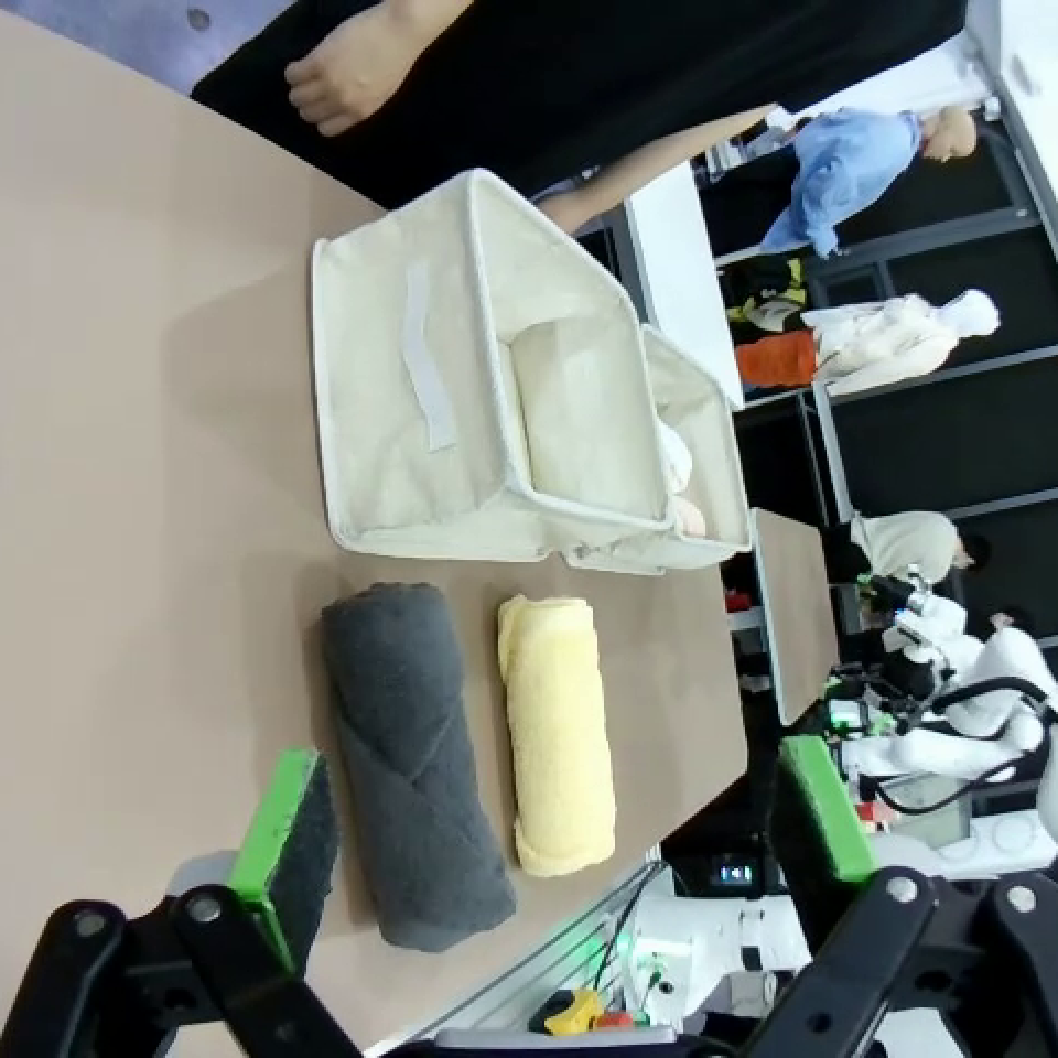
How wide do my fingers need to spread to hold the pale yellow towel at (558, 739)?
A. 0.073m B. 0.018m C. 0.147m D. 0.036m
A
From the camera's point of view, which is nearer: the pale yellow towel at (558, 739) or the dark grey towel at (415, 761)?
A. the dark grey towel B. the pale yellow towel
A
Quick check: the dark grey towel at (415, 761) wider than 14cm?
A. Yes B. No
B
